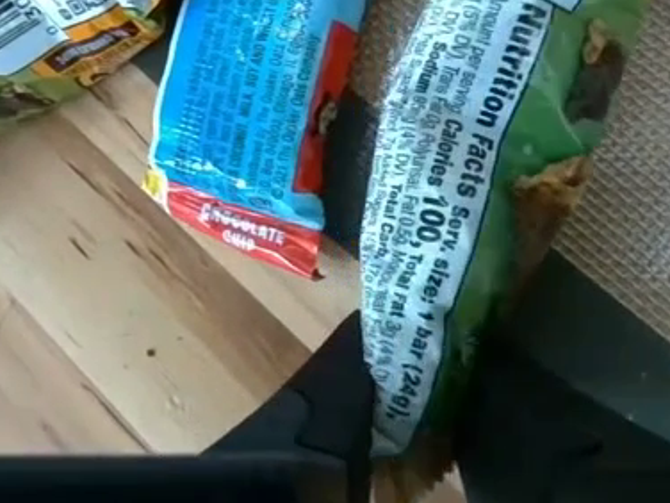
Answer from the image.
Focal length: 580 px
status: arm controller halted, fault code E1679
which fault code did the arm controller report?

E1679

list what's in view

wrapped snack bars, wooden surface, woven mat, black gripper

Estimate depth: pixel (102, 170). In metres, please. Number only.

0.139

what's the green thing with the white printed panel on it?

a wrapped snack bar

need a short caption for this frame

Gripper at a green-wrapped bar, other snacks nearby

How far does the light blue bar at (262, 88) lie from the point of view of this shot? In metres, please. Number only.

0.101

